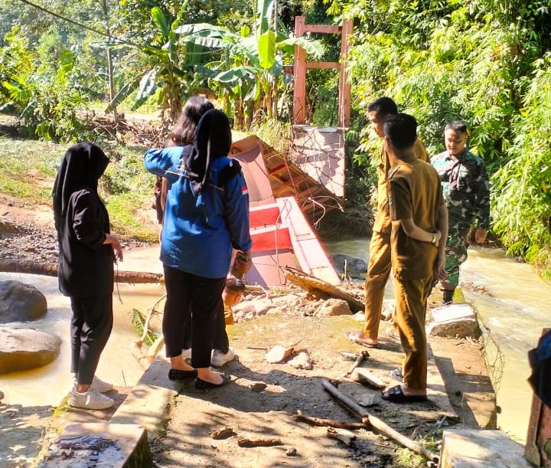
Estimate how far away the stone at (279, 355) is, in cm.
396.5
